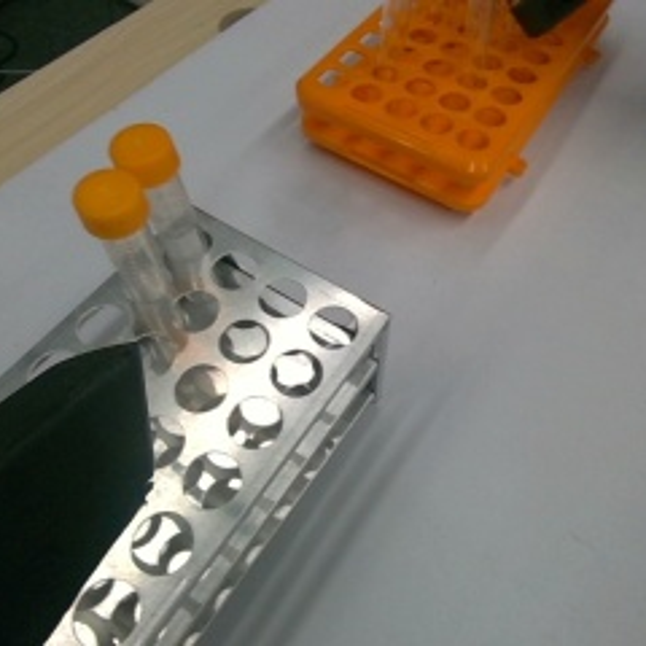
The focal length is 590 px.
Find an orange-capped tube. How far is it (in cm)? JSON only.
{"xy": [144, 149], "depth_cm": 19.0}
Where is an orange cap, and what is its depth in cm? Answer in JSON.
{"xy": [111, 208], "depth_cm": 17.9}
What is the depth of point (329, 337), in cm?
22.0
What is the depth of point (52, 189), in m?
0.343
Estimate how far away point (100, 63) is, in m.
0.437
